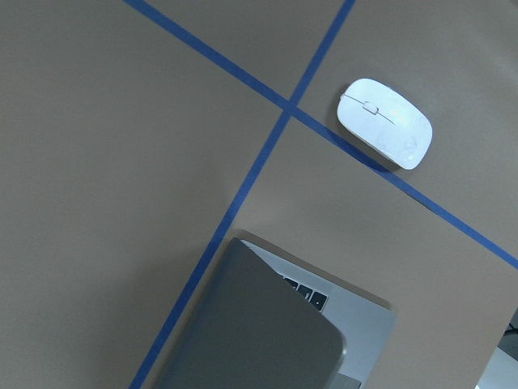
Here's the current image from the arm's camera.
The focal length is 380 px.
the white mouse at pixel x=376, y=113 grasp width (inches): 2.3
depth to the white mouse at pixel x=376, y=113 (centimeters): 36.7
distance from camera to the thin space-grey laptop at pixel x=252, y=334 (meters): 0.242
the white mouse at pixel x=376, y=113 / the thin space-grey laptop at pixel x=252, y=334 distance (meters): 0.242
